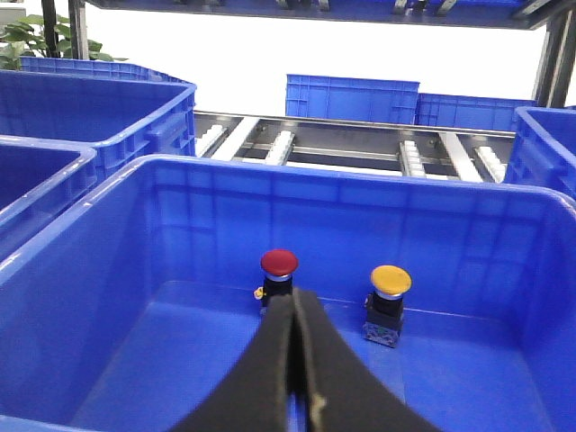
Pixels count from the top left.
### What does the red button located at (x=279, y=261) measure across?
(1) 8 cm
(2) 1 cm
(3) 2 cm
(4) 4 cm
(4) 4 cm

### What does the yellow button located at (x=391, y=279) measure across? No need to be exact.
4 cm

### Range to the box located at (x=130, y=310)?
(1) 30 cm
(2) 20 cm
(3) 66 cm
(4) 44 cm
(4) 44 cm

